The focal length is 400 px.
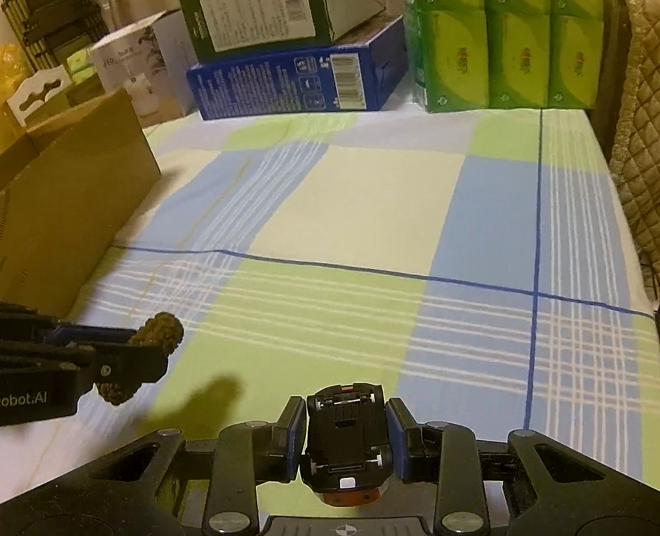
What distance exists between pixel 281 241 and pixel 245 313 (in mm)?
75

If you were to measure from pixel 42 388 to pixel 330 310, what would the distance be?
185 millimetres

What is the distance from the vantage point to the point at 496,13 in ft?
1.17

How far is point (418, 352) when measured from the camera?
229 mm

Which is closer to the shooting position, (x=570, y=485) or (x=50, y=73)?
(x=570, y=485)

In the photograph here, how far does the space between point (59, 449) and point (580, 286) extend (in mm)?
391

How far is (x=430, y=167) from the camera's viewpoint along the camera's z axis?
1.195 ft

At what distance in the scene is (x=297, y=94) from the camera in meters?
0.49

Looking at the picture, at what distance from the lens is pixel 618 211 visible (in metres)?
0.28

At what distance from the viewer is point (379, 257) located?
292 millimetres

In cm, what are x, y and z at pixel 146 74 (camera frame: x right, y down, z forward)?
(-29.9, -32.3, 54.6)

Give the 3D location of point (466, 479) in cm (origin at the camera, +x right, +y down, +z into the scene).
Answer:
(2.6, 4.0, 6.5)

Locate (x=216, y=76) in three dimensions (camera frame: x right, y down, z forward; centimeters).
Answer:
(-16.1, -27.5, 50.4)

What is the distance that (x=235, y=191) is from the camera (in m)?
0.40

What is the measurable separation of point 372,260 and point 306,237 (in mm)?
62

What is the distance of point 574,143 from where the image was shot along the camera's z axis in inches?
14.40

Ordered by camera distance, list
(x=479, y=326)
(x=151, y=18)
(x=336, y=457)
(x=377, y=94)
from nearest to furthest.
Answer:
(x=336, y=457)
(x=479, y=326)
(x=377, y=94)
(x=151, y=18)

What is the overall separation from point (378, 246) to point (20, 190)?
0.31 metres

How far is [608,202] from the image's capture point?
0.958ft

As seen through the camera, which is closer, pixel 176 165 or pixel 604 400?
pixel 604 400

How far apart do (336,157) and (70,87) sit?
1.48m

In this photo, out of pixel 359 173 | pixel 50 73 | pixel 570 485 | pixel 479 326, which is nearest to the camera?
pixel 570 485

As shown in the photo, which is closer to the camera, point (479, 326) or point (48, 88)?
point (479, 326)
